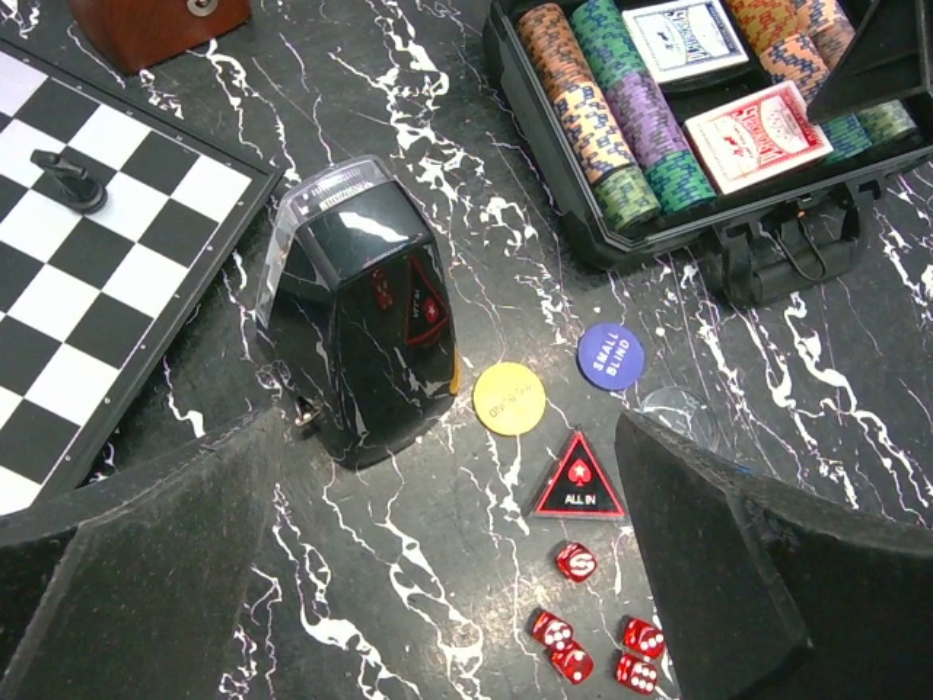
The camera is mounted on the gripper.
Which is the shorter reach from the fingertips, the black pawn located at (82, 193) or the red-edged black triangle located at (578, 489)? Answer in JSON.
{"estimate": "red-edged black triangle"}
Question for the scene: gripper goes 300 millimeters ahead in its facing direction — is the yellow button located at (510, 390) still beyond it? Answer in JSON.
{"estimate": false}
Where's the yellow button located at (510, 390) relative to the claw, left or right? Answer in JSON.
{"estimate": "right"}
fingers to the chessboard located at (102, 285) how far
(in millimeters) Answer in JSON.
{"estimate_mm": 282}
